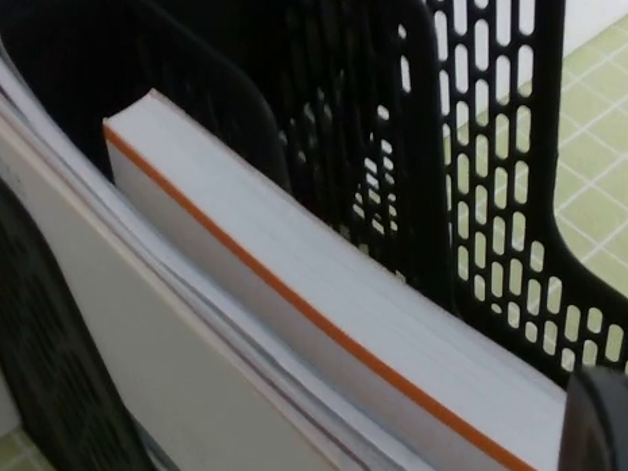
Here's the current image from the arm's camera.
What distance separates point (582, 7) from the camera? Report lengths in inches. 26.9
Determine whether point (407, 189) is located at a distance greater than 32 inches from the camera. No
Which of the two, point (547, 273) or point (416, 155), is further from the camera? point (547, 273)
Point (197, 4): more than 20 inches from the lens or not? No
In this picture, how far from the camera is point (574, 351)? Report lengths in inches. 17.9
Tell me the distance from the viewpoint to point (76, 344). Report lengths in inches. 10.3
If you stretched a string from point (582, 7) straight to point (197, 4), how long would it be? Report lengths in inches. 18.2
